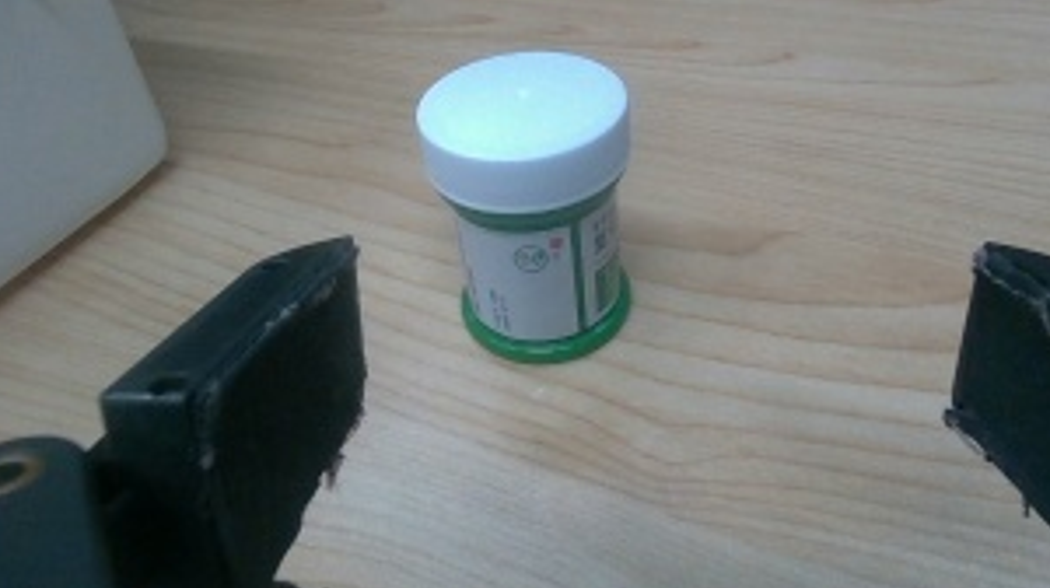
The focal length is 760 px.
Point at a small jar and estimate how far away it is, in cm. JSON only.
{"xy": [526, 113], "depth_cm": 14.0}
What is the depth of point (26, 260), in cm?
19.1
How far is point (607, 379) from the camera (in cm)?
16.0
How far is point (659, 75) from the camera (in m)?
0.257
